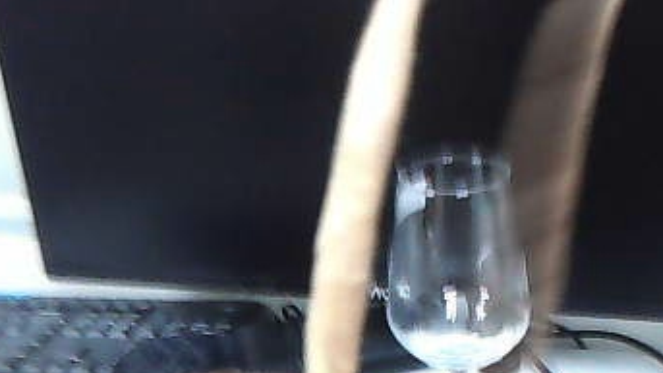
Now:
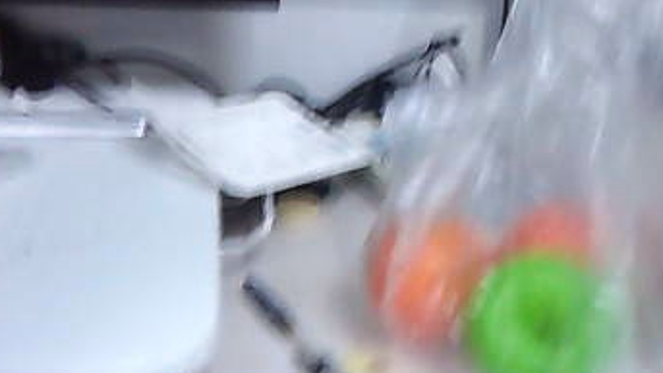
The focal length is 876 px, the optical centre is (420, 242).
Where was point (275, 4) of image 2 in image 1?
out of view
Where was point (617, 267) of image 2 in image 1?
out of view
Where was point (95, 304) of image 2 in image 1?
out of view
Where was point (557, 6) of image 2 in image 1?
out of view
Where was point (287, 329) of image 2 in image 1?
out of view
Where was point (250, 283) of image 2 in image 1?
out of view
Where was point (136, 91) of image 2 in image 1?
out of view
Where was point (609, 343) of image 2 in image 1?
out of view
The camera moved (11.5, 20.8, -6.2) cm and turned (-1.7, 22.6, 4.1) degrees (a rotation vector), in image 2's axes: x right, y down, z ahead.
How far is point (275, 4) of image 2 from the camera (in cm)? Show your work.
In image 1: out of view, so can't triangulate
Depth by eye ~ 66.6 cm
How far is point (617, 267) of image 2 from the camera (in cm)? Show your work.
In image 1: out of view, so can't triangulate
Depth by eye ~ 40.7 cm
